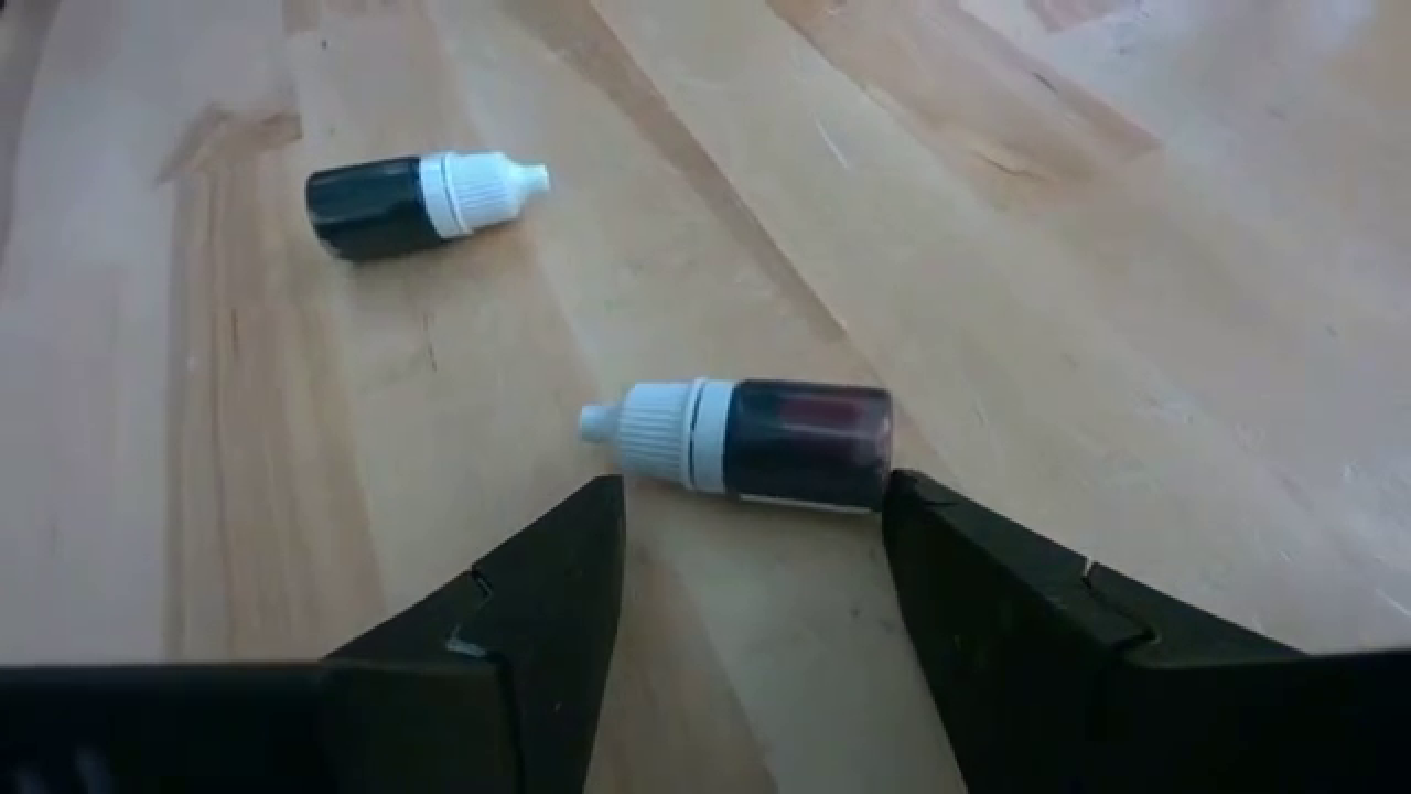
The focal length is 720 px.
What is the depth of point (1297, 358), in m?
0.082
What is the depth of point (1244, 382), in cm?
8.1
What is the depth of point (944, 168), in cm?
10.3
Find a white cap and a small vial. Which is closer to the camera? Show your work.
White cap: pixel (477, 186), depth ≈ 9.7 cm
Small vial: pixel (757, 440), depth ≈ 7.4 cm
Compare the depths: 7.4 < 9.7
Answer: small vial
